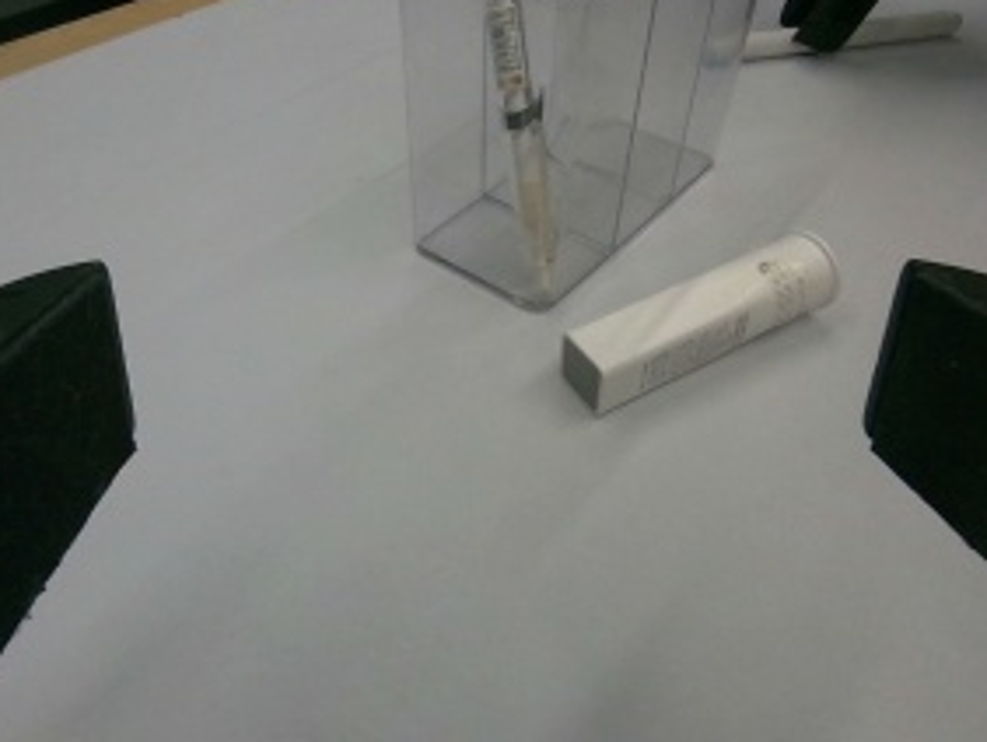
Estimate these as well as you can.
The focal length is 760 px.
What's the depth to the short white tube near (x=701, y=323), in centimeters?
21.8 centimeters
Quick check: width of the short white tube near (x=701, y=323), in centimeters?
2.3 centimeters
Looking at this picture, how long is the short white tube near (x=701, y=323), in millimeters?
92 millimeters
